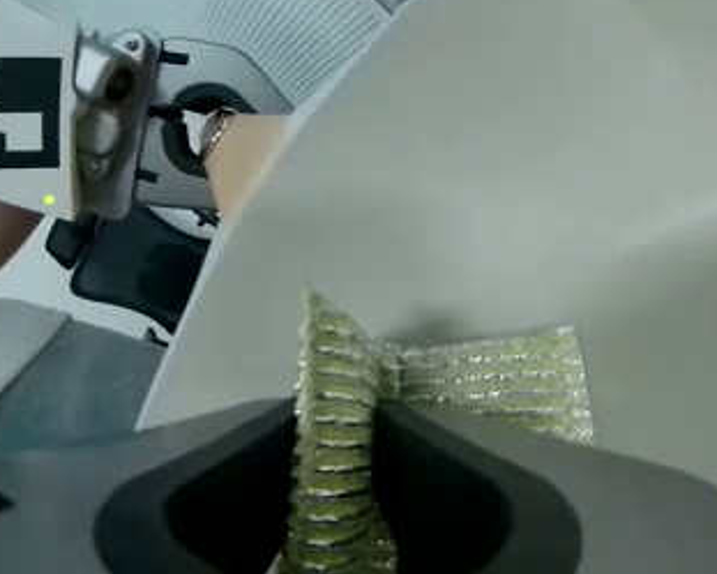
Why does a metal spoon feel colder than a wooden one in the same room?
Metal conducts heat away from your hand faster than wood does.

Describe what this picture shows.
A dark two-fingered gripper holds a shiny, ribbed yellow-green piece of material over a pale table, with a person's arm, another device and a dark chair in the background.

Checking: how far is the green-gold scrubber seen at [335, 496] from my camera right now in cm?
9.5 cm

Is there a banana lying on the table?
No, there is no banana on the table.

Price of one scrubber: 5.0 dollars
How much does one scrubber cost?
One scrubber costs 5.0 dollars.

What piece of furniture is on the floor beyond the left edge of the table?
A dark chair

